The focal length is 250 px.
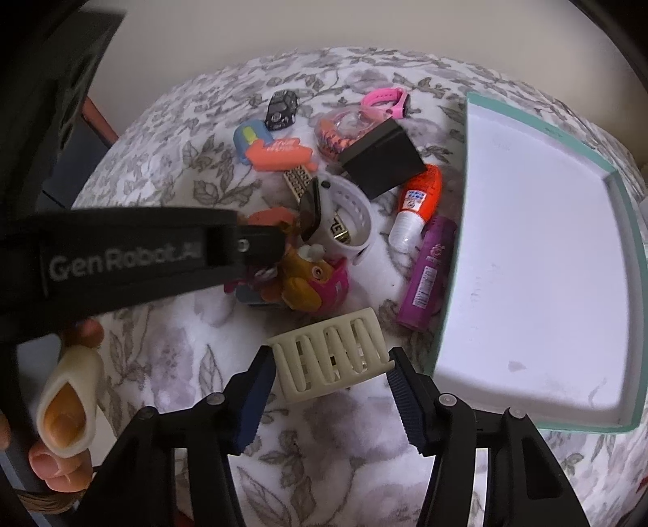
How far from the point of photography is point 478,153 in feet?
0.590

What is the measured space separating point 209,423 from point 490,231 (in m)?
0.200

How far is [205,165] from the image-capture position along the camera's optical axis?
0.246 metres

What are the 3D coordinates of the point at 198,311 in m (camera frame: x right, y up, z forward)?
(-0.105, -0.021, 0.181)

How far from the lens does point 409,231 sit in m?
0.154

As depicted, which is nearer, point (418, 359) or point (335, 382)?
point (335, 382)

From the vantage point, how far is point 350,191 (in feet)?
0.533

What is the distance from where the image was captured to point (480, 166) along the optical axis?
0.175 meters

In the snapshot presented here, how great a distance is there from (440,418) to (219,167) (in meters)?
0.292

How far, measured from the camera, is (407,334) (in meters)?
0.147

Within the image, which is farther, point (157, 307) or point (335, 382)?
point (157, 307)

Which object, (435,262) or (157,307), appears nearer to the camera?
(435,262)

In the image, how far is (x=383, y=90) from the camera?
0.217 metres

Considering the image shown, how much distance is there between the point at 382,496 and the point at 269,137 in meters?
0.316

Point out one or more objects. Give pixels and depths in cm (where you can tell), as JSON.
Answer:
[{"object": "tray", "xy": [637, 283]}, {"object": "purple tube", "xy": [425, 271], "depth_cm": 14.7}, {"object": "cream slotted block", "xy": [330, 355], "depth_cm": 10.7}]

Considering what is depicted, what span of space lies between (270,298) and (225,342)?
0.055m

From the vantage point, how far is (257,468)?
0.132m

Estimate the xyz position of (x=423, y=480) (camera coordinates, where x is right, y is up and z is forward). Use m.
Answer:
(0.059, -0.122, 0.112)
